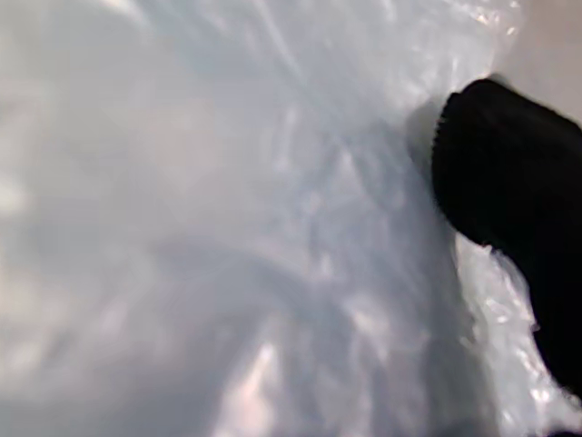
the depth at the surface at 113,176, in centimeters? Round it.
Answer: Depth: 8 centimeters.
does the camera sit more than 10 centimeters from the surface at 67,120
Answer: No.
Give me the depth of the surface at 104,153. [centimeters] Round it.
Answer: Approximately 8 centimeters.
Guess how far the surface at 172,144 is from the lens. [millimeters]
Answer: 81 millimeters.
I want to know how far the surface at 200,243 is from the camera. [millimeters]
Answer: Looks like 81 millimeters.
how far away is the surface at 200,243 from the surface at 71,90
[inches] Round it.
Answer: They're about 1 inch apart.
